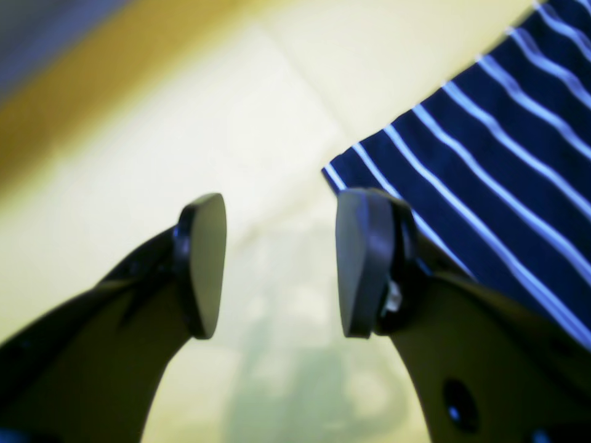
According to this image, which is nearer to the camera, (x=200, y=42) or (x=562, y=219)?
(x=562, y=219)

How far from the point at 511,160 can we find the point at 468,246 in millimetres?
66

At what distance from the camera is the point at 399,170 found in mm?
238

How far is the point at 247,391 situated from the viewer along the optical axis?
0.721ft

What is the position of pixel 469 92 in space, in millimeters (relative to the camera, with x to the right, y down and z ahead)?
(125, -93, 244)

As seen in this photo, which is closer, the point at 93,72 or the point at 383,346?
the point at 383,346

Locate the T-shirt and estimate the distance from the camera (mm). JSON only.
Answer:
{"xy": [534, 160], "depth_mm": 223}

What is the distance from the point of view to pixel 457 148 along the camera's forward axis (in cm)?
23.4

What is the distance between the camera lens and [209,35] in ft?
0.969

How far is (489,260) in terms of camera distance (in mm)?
213

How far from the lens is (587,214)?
0.680 feet

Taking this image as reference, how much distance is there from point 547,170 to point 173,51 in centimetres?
30.9

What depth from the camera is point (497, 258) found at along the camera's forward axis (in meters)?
0.212

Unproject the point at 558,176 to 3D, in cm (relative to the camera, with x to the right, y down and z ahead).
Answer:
(16.9, -2.9, 21.8)

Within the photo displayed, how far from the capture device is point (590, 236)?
0.668 ft

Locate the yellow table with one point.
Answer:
[196,123]

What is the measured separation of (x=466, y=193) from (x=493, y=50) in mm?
115

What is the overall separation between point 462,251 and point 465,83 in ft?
0.410

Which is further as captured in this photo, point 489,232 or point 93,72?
point 93,72
